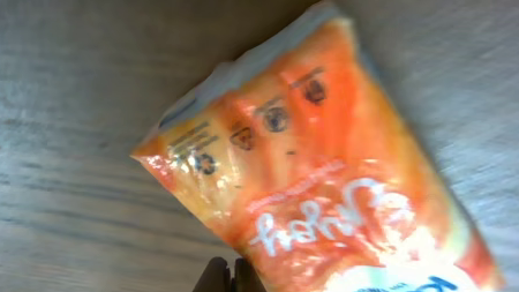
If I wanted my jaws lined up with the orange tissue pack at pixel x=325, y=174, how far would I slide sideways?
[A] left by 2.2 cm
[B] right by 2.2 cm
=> B
